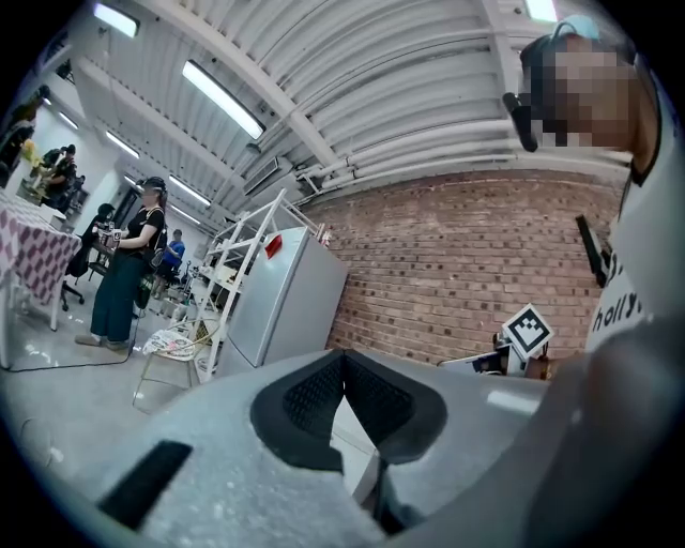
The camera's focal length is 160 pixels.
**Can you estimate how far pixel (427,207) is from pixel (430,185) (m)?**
My estimate is 0.283 m.

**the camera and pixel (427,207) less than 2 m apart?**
yes

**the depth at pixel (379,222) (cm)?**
Approximately 145.9 cm.

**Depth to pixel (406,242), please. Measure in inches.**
The depth is 47.9 in.

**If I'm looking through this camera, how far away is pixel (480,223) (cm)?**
Around 93.1 cm.

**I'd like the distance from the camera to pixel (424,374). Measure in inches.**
That's 2.7 in.

